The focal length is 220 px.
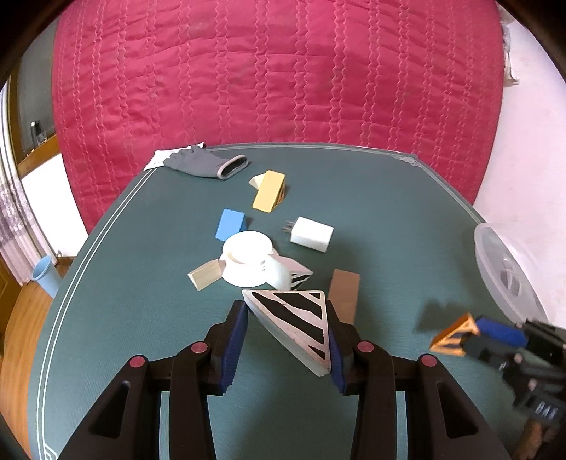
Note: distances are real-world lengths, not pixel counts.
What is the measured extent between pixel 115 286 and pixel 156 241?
0.08m

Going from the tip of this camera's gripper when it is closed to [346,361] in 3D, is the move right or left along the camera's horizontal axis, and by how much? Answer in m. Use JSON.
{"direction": "right", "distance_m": 0.023}

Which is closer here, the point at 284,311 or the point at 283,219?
the point at 284,311

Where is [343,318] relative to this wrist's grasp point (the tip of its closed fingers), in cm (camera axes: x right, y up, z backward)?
(5.1, -2.5, -4.4)

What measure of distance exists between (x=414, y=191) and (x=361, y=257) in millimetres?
257

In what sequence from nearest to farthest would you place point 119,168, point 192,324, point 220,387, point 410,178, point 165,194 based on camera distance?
point 220,387
point 192,324
point 165,194
point 410,178
point 119,168

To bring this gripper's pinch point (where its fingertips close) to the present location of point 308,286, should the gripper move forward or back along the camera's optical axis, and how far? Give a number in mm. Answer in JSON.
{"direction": "forward", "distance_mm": 84}

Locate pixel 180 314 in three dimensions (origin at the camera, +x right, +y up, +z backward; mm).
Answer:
(-98, -63, -185)

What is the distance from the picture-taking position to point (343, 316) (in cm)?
17.6

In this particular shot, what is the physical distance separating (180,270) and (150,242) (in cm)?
7.9

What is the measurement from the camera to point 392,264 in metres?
0.24

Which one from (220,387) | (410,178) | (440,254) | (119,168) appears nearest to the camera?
(220,387)

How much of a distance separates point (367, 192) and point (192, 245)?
0.29 meters

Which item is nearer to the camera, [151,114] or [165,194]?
[165,194]

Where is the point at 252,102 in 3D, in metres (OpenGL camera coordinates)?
(-0.081, 0.374, -0.464)

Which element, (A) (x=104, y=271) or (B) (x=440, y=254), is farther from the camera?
(B) (x=440, y=254)

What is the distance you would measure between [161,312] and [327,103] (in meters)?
0.59

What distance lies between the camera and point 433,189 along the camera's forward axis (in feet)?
1.31

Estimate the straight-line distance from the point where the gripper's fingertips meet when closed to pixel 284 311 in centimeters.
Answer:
3.0

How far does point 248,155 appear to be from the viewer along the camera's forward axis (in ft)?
1.52

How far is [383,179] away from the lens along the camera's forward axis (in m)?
0.40

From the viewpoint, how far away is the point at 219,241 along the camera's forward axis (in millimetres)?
258

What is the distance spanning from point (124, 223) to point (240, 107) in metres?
0.40

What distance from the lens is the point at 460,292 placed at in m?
0.20

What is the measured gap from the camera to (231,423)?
0.392ft

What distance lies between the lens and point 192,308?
0.626 ft

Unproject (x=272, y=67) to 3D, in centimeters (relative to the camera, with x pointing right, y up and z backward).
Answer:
(-2.8, 45.0, -40.6)
